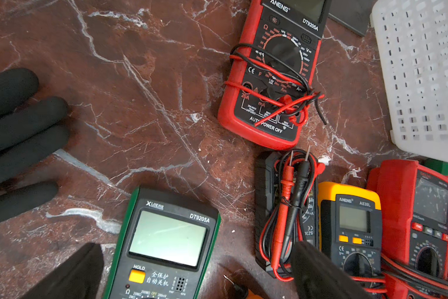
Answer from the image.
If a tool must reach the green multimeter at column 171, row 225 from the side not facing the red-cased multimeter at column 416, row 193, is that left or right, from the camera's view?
Left

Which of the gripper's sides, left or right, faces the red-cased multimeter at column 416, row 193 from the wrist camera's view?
Right

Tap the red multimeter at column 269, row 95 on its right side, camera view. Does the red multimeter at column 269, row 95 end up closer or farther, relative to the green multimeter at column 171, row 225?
Closer

